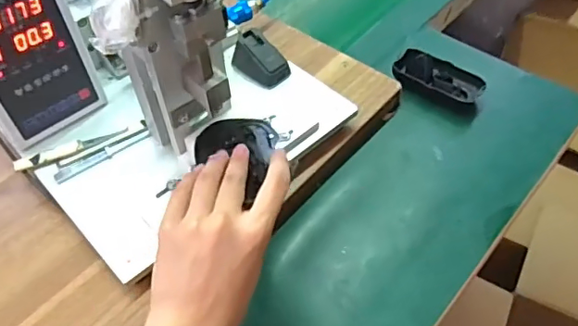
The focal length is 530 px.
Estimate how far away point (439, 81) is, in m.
0.64
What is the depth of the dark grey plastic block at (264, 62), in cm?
61.4
